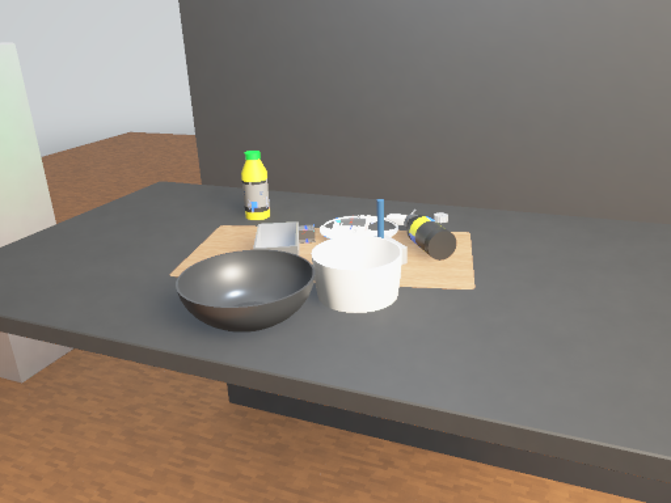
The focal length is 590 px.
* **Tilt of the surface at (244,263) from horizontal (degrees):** 68 degrees
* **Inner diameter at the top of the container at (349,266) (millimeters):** 125mm
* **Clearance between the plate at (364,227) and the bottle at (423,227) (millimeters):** 15mm
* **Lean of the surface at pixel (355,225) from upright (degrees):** 87 degrees
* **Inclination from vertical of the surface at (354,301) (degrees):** 7 degrees
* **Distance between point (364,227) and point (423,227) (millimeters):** 166mm
